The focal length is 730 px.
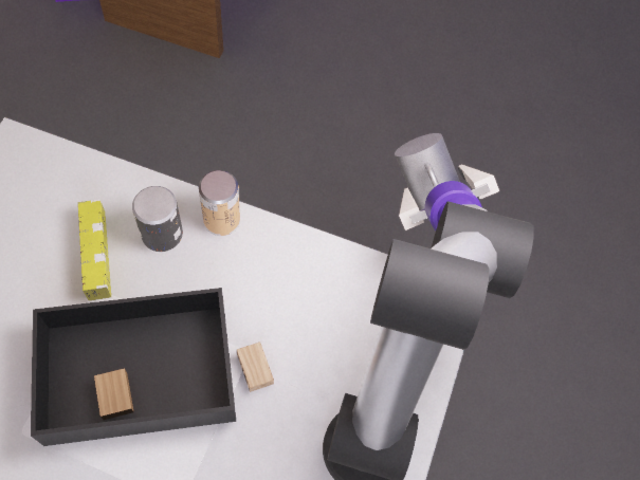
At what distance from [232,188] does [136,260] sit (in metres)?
0.222

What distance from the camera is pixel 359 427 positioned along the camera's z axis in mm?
1003

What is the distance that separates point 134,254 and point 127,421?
12.63 inches

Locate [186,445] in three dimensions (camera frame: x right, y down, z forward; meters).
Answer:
(-0.207, 0.320, 1.134)

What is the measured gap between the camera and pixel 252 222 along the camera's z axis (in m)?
1.321

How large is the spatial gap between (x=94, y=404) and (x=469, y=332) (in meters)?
0.647

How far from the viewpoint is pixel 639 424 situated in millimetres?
2067

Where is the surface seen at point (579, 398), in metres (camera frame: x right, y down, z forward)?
(0.720, 0.441, 2.089)

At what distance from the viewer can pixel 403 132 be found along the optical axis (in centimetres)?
246.3

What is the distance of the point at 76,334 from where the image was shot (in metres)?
1.199

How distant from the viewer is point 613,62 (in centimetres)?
266.0

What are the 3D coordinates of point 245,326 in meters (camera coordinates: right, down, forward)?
(-0.125, 0.145, 1.230)

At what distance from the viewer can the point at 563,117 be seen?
253.4 cm

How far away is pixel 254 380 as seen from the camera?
3.819 ft

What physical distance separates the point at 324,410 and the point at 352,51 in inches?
67.73

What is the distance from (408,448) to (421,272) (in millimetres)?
330

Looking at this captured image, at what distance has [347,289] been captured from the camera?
1274mm
